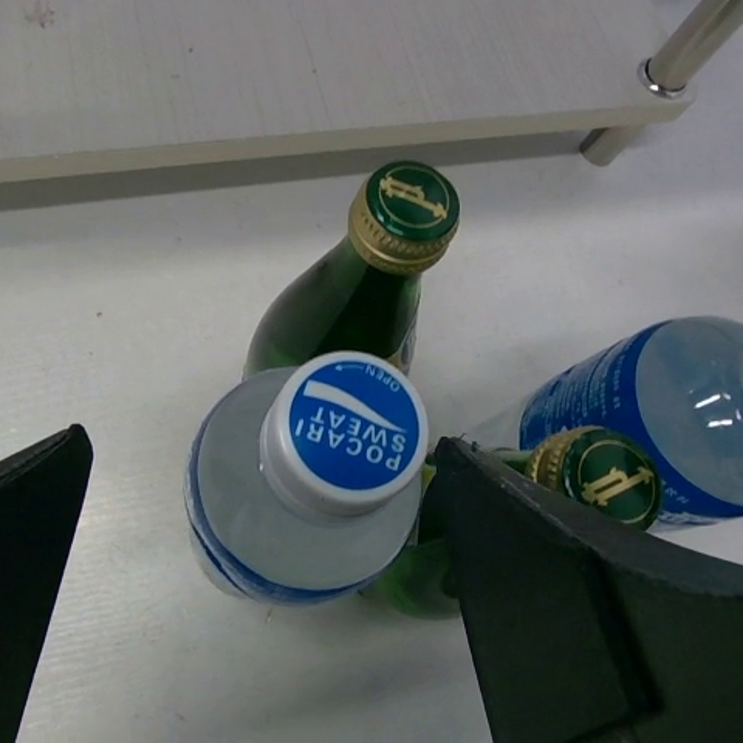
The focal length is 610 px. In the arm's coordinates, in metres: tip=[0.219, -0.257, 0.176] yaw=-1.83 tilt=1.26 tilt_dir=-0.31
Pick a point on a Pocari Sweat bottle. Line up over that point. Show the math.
Pocari Sweat bottle: at (344, 432)
Going straight down, the gripper lands at: (260, 447)
Gap right in the image ≈ 0.010 m
Gap up in the image ≈ -0.008 m (measured parallel to the ground, though from here the point appears above the landing spot)
Image right, in the arm's axes = (cos(yaw), sin(yaw)) = (cos(-1.83), sin(-1.83)) = (-0.256, -0.967)
Image up, in the arm's axes = (-sin(yaw), cos(yaw)) = (0.967, -0.256)
Move = gap right * image right + gap up * image up = 0.010 * (-0.256, -0.967) + (-0.008) * (0.967, -0.256) = (-0.010, -0.008) m
New position = tip + move = (0.219, -0.257) + (-0.010, -0.008) = (0.209, -0.265) m
Distance to move = sqrt((-0.010)^2 + (-0.008)^2) = 0.013 m
Lined up already (within 0.02 m)? 0.013 < 0.02, so yes
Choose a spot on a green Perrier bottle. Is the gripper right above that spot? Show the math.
Green Perrier bottle: at (387, 246)
Going straight down, the gripper lands at: (260, 447)
Gap right in the image ≈ 0.030 m
Gap up in the image ≈ 0.050 m
Image right, in the arm's axes = (cos(yaw), sin(yaw)) = (cos(-1.83), sin(-1.83)) = (-0.256, -0.967)
Image up, in the arm's axes = (-sin(yaw), cos(yaw)) = (0.967, -0.256)
Move = gap right * image right + gap up * image up = 0.030 * (-0.256, -0.967) + 0.050 * (0.967, -0.256) = (0.041, -0.042) m
New position = tip + move = (0.219, -0.257) + (0.041, -0.042) = (0.260, -0.299) m
Distance to move = sqrt(0.041^2 + (-0.042)^2) = 0.059 m
Lined up (within 0.02 m)? 0.059 >= 0.02, so no
